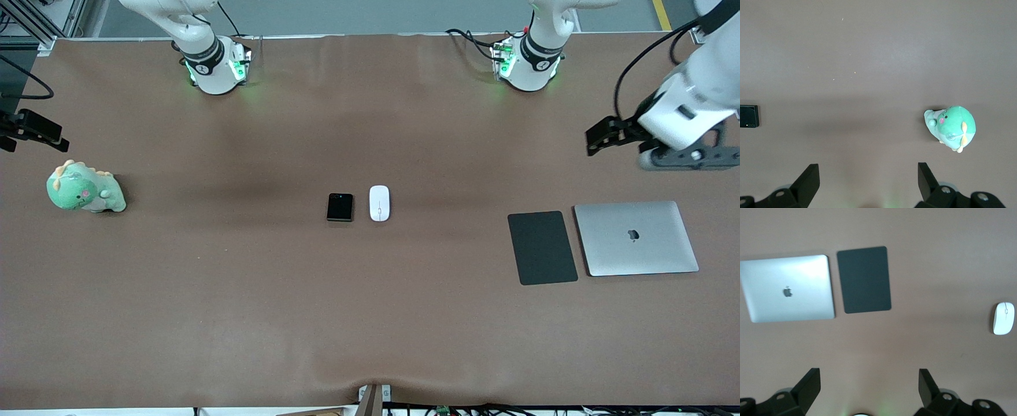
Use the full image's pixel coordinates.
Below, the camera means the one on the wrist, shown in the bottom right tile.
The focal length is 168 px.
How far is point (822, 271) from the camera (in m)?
0.545
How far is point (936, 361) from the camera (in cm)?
61.8
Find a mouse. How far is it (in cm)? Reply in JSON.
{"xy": [1003, 318], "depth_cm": 54.9}
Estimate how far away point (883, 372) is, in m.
0.634
